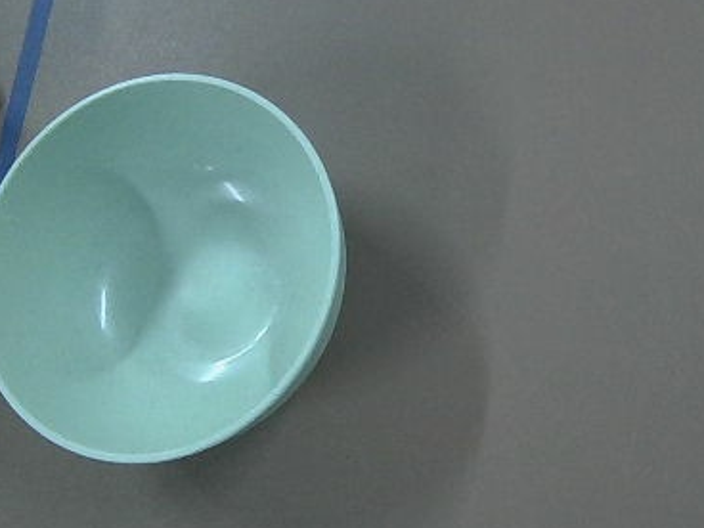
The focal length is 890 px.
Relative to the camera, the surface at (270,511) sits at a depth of 33.4 cm.
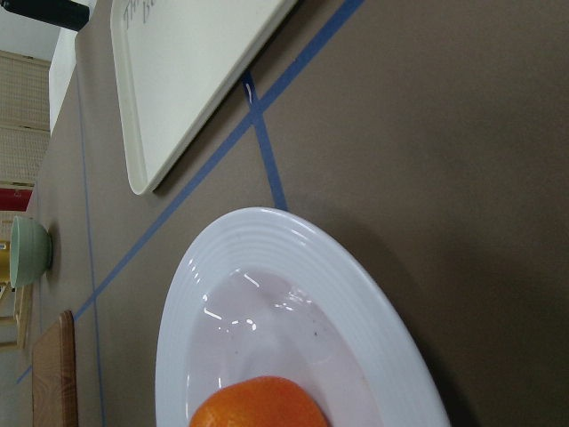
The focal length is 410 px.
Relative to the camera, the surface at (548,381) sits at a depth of 13.0 cm.
